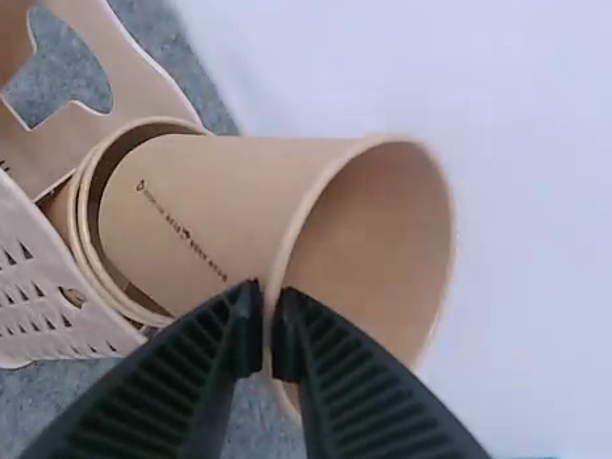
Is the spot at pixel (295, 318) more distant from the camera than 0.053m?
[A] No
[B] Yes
[B]
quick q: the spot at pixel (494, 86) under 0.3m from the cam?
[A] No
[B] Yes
[A]
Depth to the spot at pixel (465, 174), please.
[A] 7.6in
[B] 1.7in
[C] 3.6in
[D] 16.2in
[D]
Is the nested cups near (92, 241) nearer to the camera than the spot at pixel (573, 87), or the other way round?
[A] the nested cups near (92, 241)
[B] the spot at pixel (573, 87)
[A]
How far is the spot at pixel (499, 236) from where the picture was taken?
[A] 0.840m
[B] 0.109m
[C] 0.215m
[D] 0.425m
[D]
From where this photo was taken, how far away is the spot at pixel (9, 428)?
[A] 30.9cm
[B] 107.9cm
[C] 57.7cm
[A]
